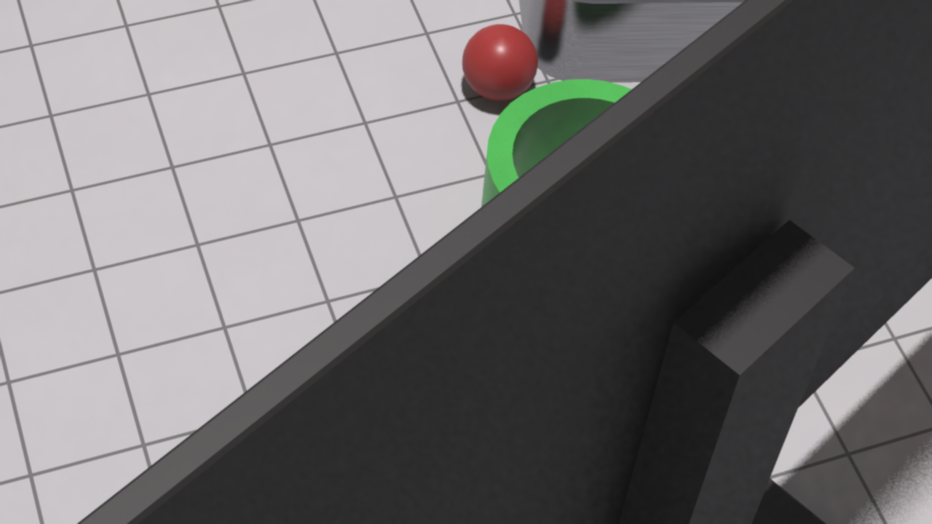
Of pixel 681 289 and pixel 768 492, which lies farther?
pixel 768 492

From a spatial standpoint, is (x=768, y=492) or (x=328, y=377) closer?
(x=328, y=377)

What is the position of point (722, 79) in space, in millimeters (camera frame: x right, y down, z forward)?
(62, -44, 422)

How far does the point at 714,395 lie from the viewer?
519 mm

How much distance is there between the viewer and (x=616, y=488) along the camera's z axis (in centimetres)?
58.7

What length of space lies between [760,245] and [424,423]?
15.8 centimetres

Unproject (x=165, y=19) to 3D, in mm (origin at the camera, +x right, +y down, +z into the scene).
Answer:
(-163, -131, 951)

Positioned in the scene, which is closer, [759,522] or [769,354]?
[769,354]

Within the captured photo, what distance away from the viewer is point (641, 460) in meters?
0.574

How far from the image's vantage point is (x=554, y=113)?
0.875m

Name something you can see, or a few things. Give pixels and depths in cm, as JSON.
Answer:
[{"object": "ball", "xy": [499, 62], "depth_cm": 89.9}]

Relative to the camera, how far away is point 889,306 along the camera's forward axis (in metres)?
0.742

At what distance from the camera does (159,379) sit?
0.817 metres

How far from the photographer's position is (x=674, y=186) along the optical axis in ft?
1.457

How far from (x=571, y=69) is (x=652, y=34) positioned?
4.8 cm

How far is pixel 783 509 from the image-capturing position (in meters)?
0.784

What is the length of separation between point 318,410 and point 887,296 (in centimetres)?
41.7

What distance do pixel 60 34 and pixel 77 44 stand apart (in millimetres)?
12
